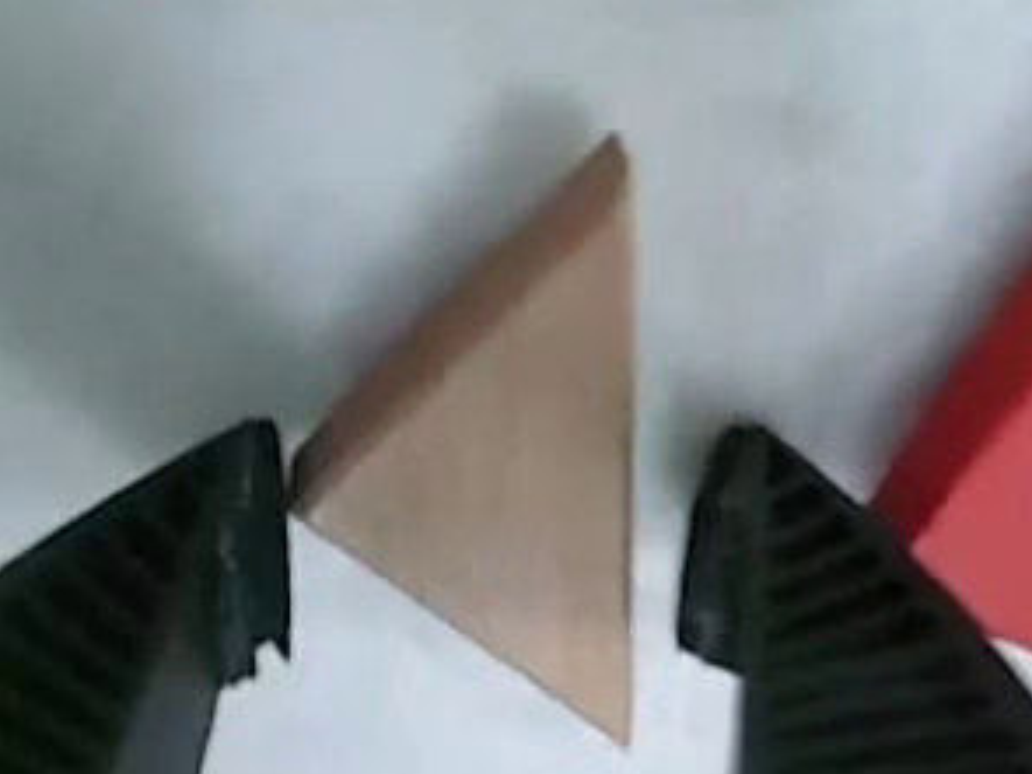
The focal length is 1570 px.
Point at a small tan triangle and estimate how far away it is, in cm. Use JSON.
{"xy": [467, 478], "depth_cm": 11.5}
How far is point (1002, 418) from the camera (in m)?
0.112
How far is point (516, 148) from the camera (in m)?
0.111
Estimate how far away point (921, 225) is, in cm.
11.3
